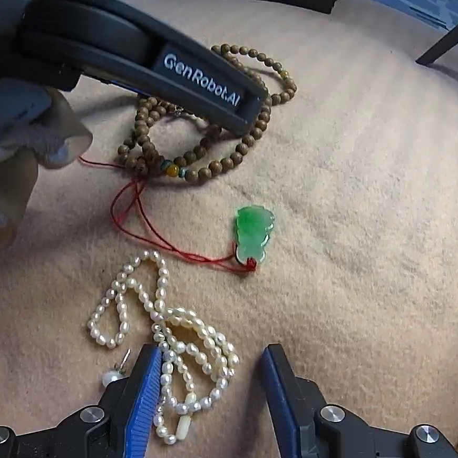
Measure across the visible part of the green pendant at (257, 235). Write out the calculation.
Physical size ≈ 1.5 cm
Edges: (235, 235), (270, 235)
Size in the image = 270 − 235 = 35 px
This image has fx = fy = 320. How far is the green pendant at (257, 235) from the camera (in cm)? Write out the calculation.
Depth = focal length × physical size ÷ size in the image = 320 × 1.5 ÷ 35 = 13.7 cm
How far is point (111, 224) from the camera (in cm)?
14.8
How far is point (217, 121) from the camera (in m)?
0.10
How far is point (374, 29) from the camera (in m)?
0.24
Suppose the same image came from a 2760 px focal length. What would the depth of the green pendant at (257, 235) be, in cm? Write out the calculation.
Depth = focal length × physical size ÷ size in the image = 2760 × 1.5 ÷ 35 = 118.3 cm
